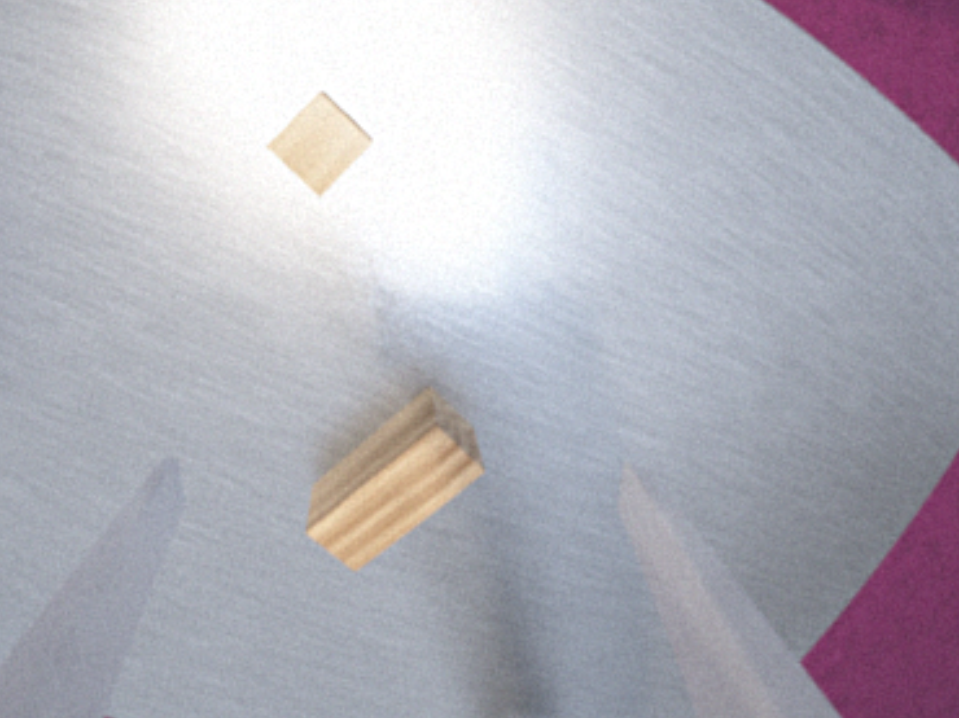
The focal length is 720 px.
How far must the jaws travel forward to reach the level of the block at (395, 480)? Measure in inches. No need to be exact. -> To be level with the block at (395, 480), the gripper must still advance 9 inches.
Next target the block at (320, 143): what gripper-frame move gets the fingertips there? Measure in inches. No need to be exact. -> In gripper coordinates, the offset from the fingertips to the block at (320, 143) is 2 inches left, 1 inch up and 9 inches forward.
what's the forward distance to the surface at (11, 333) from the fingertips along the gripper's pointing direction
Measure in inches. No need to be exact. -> Only counting the approach direction, the surface at (11, 333) is forward of the fingertip plane by 11 inches.
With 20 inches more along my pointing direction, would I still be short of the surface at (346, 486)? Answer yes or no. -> No
